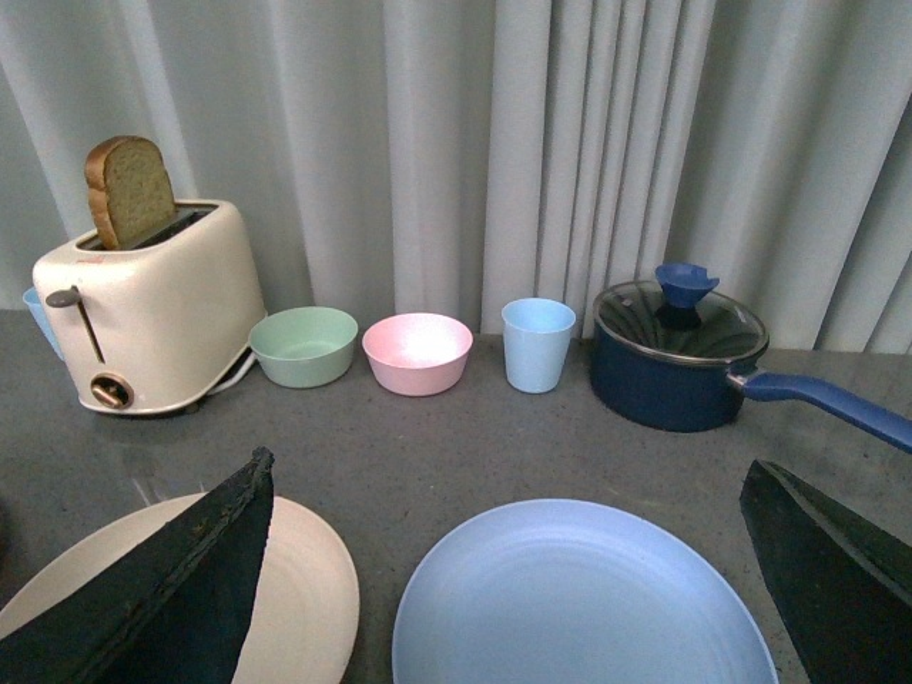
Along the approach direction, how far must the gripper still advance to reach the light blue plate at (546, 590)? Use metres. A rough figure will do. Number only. 0.18
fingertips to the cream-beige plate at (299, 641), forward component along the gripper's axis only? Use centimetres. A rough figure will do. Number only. 14
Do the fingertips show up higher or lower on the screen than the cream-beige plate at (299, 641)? higher
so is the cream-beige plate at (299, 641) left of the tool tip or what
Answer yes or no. yes
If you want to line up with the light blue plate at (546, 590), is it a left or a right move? right
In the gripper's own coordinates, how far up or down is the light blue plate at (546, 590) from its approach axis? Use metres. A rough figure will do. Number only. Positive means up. -0.27
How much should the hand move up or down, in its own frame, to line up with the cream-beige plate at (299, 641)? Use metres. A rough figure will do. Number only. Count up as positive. -0.26
